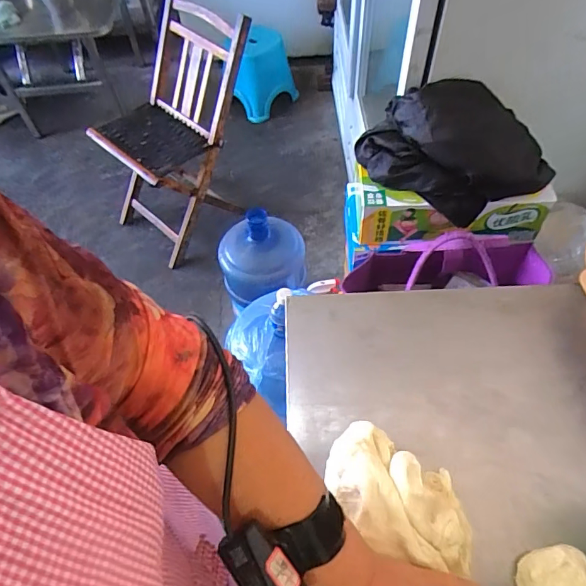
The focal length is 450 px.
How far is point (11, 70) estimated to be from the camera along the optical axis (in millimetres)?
1797

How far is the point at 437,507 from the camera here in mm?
406

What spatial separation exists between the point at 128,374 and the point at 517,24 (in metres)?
0.988

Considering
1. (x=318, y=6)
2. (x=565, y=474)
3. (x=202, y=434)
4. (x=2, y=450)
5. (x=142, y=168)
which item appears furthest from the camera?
(x=318, y=6)

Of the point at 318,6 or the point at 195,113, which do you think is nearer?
the point at 195,113

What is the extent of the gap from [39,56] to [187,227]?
54.42 inches

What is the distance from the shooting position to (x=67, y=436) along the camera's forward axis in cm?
20.0

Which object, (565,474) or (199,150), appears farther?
(199,150)

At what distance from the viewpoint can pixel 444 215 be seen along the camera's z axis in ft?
2.843

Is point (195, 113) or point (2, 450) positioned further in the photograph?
point (195, 113)

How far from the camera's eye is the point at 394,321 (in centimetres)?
56.6

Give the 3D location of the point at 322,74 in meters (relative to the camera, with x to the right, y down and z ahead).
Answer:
(0.149, -1.100, 2.254)

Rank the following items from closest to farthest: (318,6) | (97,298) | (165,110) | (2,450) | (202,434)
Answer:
(2,450), (97,298), (202,434), (165,110), (318,6)

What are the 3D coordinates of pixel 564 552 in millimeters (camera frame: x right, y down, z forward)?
(240, 230, 398)

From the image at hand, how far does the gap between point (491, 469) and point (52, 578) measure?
419 mm

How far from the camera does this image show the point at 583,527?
45.5 cm

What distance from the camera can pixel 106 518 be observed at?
20.7 cm

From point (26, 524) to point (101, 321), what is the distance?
4.04 inches

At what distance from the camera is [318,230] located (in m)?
1.724

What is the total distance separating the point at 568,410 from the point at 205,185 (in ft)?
4.021

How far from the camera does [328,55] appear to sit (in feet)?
7.052

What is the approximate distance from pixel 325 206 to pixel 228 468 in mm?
1519

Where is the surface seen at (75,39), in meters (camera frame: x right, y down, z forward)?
(-0.809, -0.946, 1.661)
